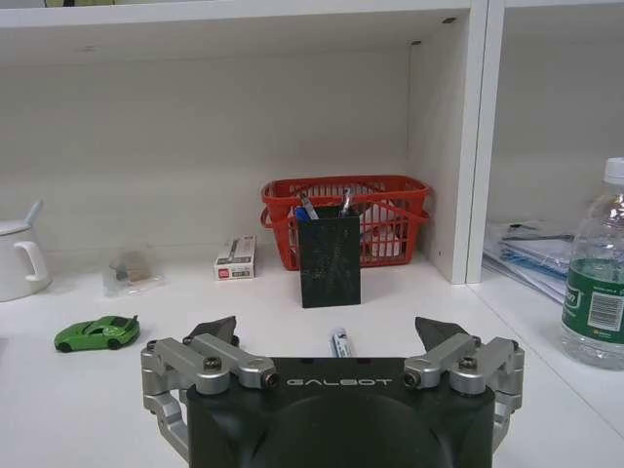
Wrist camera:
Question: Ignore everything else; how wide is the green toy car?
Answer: Around 3.0 cm

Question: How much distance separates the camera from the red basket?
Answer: Around 52.9 cm

